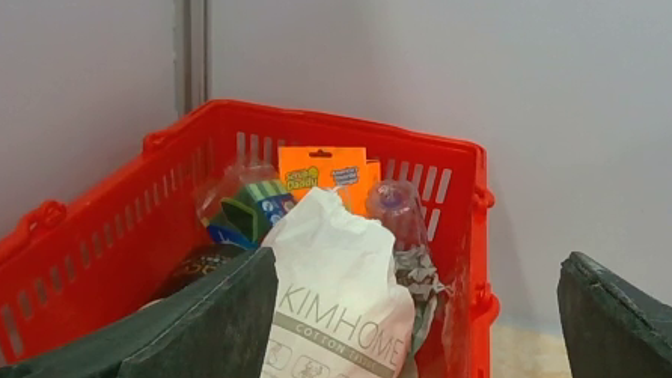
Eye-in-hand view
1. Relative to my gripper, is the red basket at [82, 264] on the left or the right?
left
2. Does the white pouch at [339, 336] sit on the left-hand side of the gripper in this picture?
yes
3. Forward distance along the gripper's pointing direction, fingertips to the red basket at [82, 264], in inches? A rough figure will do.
about 6 in
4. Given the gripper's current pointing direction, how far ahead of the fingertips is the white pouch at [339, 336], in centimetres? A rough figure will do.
about 10 cm
